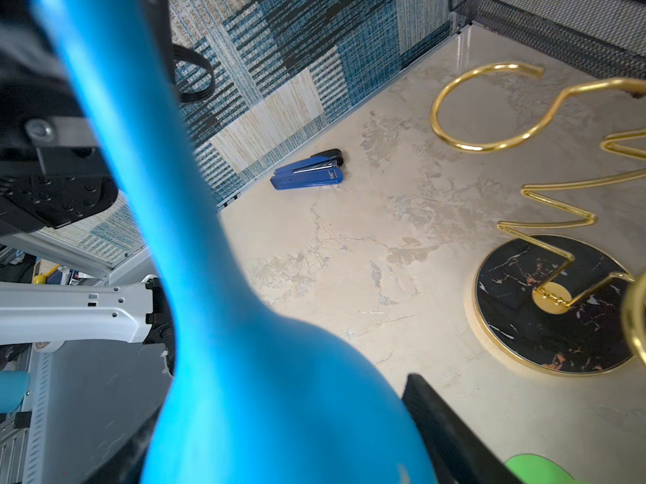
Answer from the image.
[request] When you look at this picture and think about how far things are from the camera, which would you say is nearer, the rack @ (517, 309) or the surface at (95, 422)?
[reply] That's the rack @ (517, 309).
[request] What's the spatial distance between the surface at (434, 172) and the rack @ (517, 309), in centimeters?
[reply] It comes to 23.3 centimeters.
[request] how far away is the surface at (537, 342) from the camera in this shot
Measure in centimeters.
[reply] Around 32.4 centimeters.
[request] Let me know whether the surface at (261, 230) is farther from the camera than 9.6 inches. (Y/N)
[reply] Y.
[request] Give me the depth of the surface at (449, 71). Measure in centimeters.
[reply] Somewhere near 55.8 centimeters.
